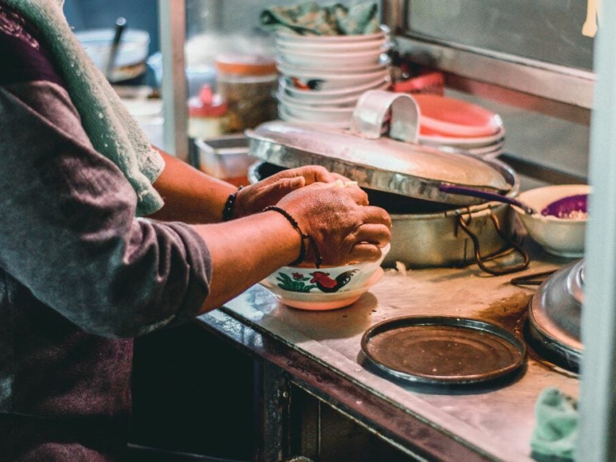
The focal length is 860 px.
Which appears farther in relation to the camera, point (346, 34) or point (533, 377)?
point (346, 34)

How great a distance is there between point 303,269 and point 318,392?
257mm

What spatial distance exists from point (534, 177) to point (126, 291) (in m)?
1.69

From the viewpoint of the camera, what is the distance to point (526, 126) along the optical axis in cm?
262

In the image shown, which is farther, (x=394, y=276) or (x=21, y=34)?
(x=394, y=276)

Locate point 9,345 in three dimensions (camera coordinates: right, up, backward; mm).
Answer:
(-462, -177, -1325)

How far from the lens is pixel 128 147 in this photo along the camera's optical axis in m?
1.31

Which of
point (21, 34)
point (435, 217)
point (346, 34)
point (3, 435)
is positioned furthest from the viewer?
point (346, 34)

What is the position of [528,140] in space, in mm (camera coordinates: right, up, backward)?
(673, 277, -2636)

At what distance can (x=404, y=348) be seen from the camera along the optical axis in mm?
1476

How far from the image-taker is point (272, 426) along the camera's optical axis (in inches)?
62.4

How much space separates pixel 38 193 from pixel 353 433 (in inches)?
32.7

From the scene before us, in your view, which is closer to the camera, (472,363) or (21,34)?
(21,34)

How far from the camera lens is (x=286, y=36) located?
2423 mm

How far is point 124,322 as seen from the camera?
3.92 feet

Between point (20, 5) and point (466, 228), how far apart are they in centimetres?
101

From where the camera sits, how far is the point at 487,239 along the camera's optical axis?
1.87 m

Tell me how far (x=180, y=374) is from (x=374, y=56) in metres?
1.03

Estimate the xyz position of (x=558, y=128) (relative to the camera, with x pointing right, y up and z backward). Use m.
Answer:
(0.72, 0.29, -2.48)

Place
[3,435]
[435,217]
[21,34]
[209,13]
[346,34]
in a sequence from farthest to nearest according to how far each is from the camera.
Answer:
[209,13]
[346,34]
[435,217]
[3,435]
[21,34]

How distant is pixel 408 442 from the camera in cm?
123

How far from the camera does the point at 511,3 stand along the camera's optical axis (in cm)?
245

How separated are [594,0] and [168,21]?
1.16 meters
